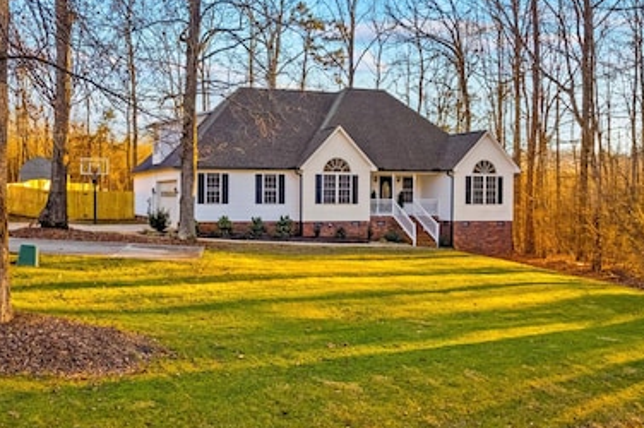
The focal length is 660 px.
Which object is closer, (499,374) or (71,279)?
(499,374)

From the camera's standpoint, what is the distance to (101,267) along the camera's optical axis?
42.3ft

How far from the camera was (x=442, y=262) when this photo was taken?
62.5 ft

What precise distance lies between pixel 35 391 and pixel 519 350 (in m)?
6.07

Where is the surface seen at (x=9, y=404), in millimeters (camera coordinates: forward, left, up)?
(5226, 2513, -1532)

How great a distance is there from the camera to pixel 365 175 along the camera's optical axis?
2704 centimetres

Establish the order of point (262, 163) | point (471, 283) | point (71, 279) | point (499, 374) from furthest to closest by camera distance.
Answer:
point (262, 163), point (471, 283), point (71, 279), point (499, 374)

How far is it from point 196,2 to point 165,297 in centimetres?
1008

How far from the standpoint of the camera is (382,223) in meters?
27.8

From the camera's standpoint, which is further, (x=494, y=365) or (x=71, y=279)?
(x=71, y=279)

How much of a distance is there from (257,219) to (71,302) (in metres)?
16.0

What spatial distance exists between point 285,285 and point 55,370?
6.98m

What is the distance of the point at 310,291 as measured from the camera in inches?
485

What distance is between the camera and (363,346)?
8563 mm

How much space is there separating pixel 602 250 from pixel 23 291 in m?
20.2

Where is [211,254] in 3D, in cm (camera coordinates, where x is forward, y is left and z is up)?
(1703, 288, -103)

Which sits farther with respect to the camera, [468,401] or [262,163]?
[262,163]

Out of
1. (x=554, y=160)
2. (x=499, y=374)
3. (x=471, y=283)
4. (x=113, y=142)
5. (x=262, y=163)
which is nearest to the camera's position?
(x=499, y=374)

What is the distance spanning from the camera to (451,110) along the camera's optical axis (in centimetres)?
3526

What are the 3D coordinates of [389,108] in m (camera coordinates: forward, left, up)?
(30.54, -3.08, 4.88)

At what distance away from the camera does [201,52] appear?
711 inches

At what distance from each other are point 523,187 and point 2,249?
2680 cm

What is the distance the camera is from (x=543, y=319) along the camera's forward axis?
11356mm
